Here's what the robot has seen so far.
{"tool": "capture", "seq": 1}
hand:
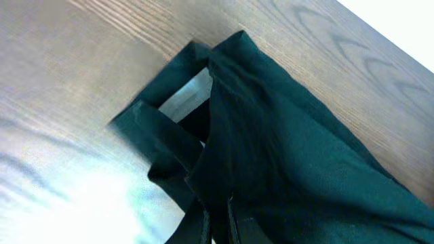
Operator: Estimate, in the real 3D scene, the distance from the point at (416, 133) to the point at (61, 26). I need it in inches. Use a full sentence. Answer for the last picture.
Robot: Going straight from the point at (416, 133) to the point at (61, 26) covers 29.0 in.
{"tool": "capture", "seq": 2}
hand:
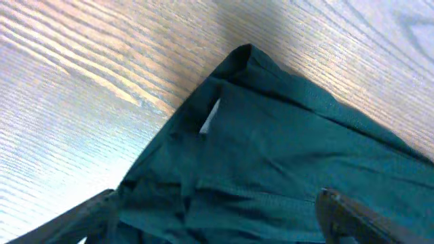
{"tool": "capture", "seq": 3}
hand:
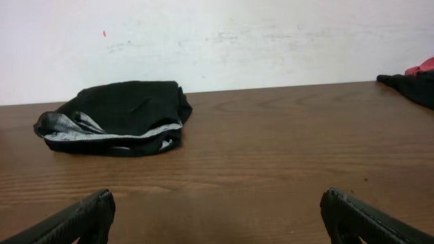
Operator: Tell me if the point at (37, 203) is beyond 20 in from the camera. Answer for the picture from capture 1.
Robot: no
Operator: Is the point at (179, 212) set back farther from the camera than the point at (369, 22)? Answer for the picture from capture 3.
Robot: no
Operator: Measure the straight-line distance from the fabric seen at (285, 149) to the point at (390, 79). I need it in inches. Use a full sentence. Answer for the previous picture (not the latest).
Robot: Measured in 3D, the distance from the fabric seen at (285, 149) to the point at (390, 79) is 6.9 in.
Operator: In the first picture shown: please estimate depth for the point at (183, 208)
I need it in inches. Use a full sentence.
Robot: In camera coordinates, the point at (183, 208) has a depth of 12.9 in.
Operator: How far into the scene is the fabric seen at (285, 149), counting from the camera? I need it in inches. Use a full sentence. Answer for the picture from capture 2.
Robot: The fabric seen at (285, 149) is at a depth of 10.0 in.
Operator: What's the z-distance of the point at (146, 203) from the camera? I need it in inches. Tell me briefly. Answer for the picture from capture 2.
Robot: The point at (146, 203) is at a depth of 8.7 in.
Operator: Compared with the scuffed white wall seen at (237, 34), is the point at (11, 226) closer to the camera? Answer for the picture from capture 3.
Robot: yes
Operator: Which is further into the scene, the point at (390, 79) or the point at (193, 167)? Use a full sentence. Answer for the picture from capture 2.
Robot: Of the pair the point at (390, 79) and the point at (193, 167), the one farther out is the point at (390, 79).
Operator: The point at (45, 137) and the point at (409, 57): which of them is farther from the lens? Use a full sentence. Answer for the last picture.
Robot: Of the point at (45, 137) and the point at (409, 57), the camera is farther from the point at (409, 57).
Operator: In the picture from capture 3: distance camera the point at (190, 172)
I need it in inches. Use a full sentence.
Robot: In camera coordinates, the point at (190, 172) has a depth of 13.7 in.
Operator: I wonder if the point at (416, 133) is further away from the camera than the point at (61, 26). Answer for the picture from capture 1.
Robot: yes
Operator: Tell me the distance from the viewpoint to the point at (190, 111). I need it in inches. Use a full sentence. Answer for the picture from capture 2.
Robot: From the lens, the point at (190, 111) is about 9.3 in away.
